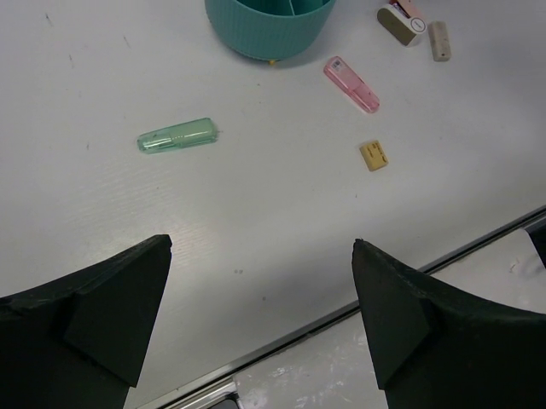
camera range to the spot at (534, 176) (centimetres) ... 45.1
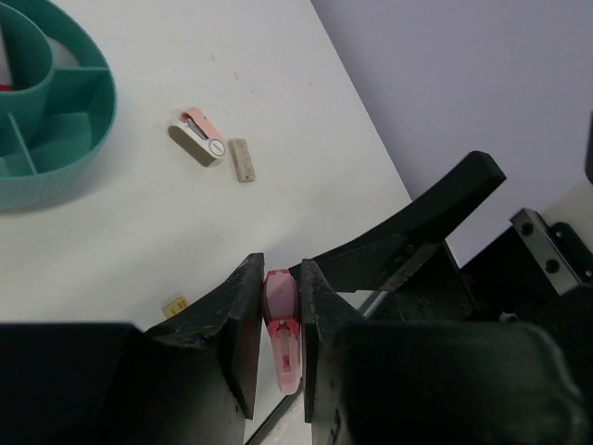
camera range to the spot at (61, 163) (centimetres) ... 31.2
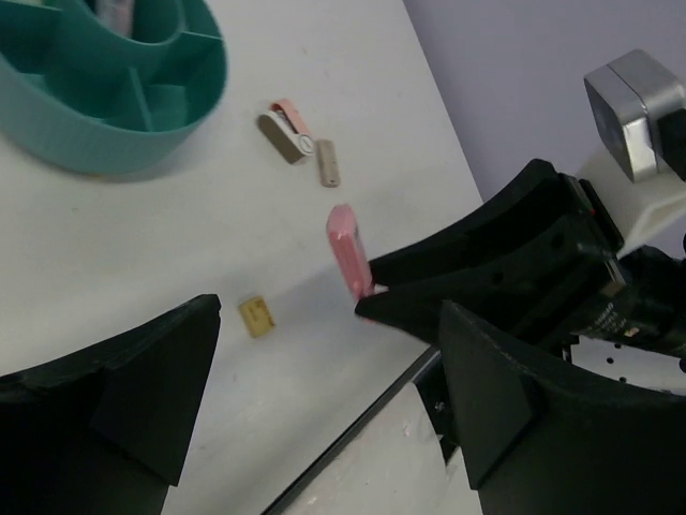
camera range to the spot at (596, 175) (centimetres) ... 21.0
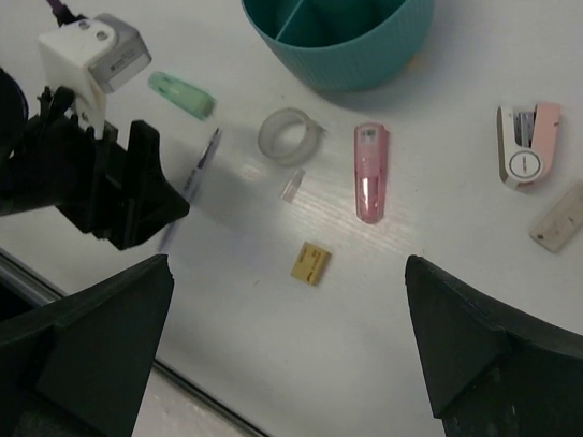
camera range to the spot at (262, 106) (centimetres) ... 41.3
